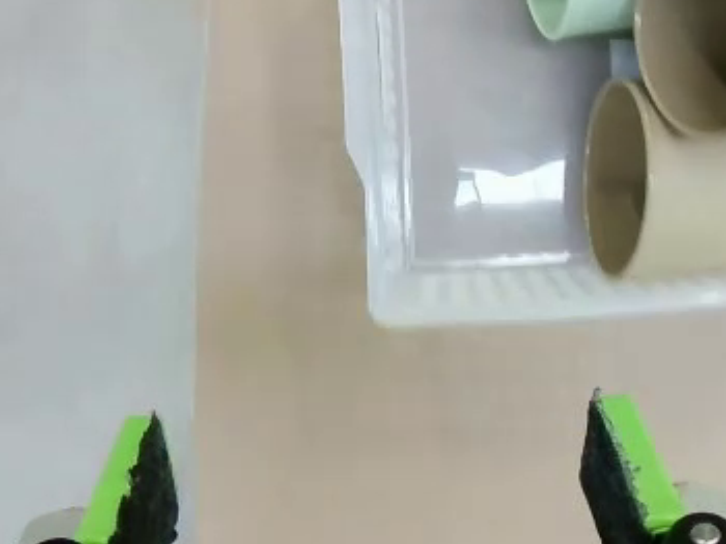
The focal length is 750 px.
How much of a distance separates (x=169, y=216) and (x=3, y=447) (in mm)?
549

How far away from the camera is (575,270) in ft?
1.165

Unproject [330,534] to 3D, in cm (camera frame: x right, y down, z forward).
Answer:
(-1.7, 14.2, 39.0)

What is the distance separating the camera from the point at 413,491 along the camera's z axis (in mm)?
382

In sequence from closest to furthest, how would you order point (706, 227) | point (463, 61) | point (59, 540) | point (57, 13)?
point (59, 540) < point (706, 227) < point (463, 61) < point (57, 13)

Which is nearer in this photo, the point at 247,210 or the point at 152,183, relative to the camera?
the point at 247,210

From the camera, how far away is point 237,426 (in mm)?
385

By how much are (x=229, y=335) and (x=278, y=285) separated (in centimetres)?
3.7

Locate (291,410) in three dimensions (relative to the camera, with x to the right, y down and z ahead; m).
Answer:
(-0.036, 0.071, 0.381)

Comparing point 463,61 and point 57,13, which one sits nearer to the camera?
point 463,61

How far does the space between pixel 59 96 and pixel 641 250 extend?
112.4 cm

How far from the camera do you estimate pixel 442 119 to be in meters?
0.354

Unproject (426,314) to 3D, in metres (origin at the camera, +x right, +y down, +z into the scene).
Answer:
(0.028, 0.019, 0.329)

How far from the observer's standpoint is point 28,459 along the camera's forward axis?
1251 millimetres

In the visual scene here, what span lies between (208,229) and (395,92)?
11.5cm

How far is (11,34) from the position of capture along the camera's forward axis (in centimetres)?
116.6

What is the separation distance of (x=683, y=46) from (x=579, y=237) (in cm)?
11.4

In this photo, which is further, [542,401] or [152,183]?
[152,183]

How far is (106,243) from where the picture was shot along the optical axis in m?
1.191

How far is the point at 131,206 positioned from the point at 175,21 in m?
0.308

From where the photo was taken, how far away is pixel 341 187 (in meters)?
0.363

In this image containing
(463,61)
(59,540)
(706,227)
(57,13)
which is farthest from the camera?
(57,13)

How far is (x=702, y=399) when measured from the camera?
0.363m
